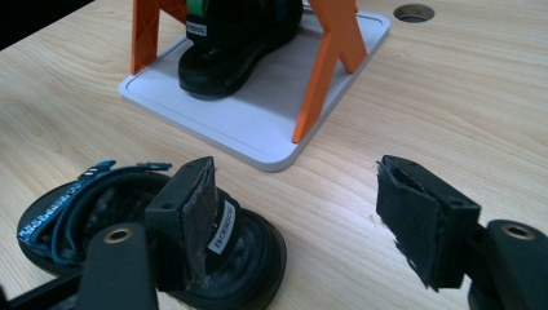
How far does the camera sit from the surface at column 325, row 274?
7.4in.
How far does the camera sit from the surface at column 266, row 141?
9.9in.
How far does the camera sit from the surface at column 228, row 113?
11.1in.
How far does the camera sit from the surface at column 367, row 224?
8.1in.
